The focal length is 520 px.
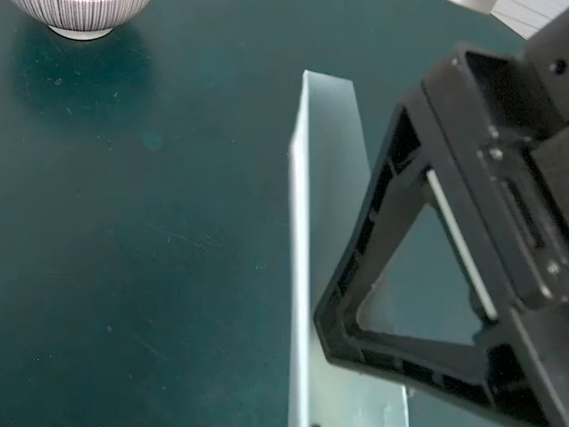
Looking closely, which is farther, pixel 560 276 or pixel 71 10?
pixel 71 10

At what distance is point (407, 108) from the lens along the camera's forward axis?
0.368ft

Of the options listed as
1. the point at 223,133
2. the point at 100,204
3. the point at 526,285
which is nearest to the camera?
the point at 526,285

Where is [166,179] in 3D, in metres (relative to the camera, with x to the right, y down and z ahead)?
(-0.071, -0.021, 0.320)

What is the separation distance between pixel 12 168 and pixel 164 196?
8.4 cm

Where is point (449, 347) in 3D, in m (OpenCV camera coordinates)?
(0.039, 0.029, 0.124)

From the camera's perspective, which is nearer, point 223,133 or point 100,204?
point 100,204

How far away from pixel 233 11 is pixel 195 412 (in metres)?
0.29

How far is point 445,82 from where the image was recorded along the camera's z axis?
0.345ft

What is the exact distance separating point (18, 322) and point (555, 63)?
25.3 cm

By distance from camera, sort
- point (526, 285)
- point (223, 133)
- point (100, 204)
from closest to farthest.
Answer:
point (526, 285)
point (100, 204)
point (223, 133)

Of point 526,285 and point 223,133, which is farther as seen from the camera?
point 223,133

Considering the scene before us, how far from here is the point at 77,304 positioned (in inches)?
10.63

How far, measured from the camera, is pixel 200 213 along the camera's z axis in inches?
12.34

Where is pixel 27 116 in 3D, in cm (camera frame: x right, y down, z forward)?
(-15.5, -5.6, 31.9)

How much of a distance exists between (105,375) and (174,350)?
0.109 feet

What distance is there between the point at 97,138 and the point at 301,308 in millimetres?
266

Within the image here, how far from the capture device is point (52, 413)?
244mm

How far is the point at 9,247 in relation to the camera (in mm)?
277

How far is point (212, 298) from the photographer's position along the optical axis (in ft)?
0.95

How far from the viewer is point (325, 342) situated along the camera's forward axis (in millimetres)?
123

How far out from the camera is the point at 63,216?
0.29 meters

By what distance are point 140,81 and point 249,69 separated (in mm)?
80
